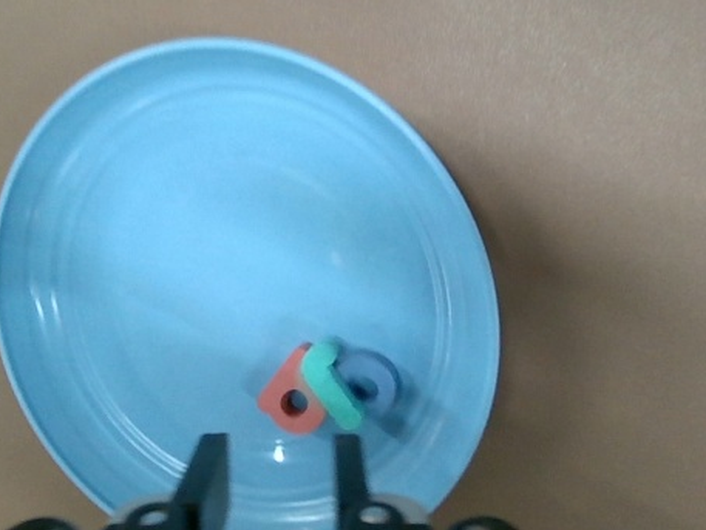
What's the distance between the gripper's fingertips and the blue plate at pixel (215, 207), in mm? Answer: approx 100mm
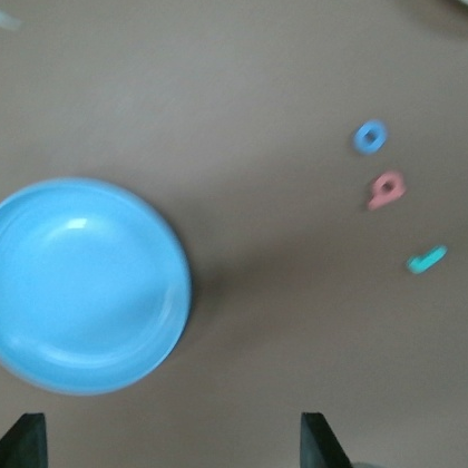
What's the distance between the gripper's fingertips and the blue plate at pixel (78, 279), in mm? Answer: approx 257mm
